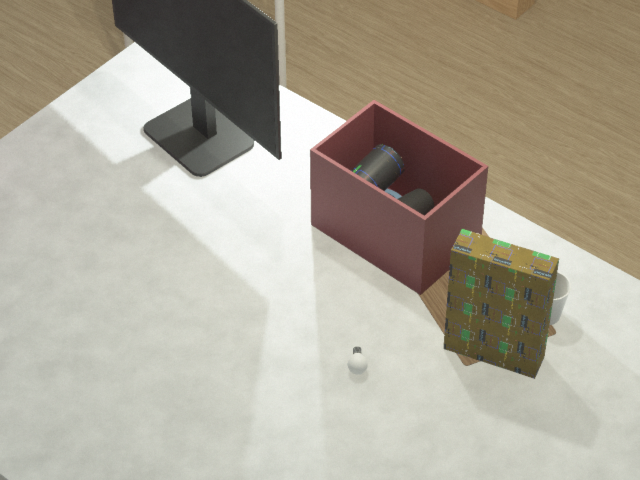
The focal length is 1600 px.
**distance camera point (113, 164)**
3.52 m

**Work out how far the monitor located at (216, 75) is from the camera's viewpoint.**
3.35 m

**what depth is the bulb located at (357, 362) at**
3.09 m

